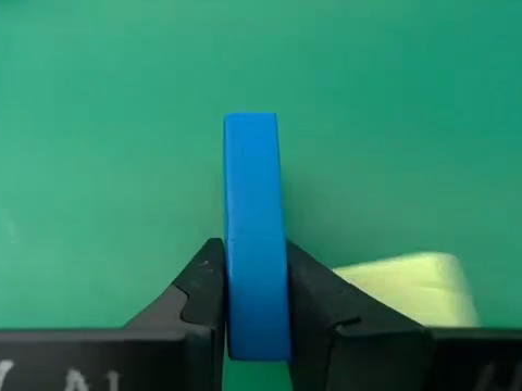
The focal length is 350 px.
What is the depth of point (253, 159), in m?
0.09
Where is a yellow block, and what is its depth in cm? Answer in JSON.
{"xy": [408, 288], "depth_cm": 8.5}
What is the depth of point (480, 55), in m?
0.11
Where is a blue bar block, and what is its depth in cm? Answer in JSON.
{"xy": [251, 186], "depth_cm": 8.4}
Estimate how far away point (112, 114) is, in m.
0.13
